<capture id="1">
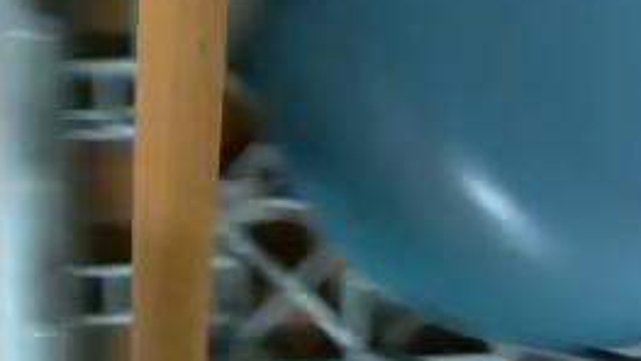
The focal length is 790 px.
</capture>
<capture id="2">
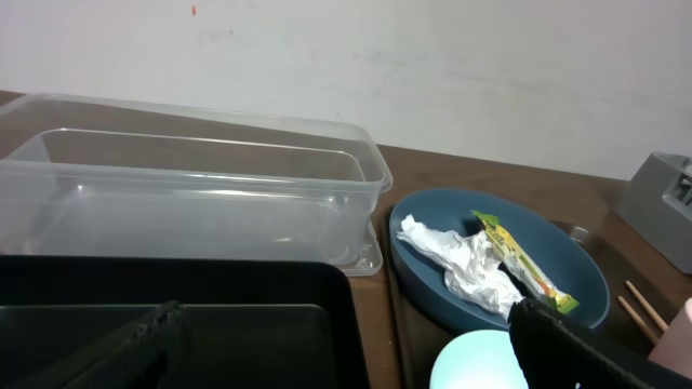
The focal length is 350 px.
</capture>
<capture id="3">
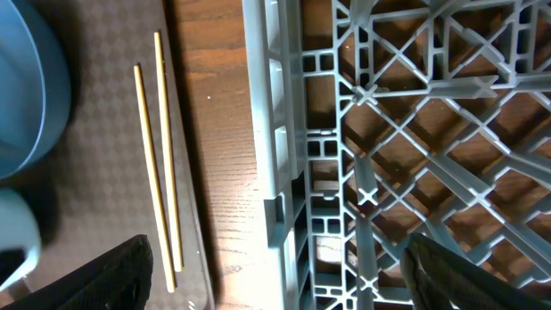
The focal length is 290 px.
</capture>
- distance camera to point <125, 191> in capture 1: 26 cm
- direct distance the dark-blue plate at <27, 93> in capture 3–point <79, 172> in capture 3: 10 cm
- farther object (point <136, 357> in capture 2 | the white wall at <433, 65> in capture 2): The white wall at <433, 65> in capture 2
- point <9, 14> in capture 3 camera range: 29 cm
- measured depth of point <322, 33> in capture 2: 52 cm
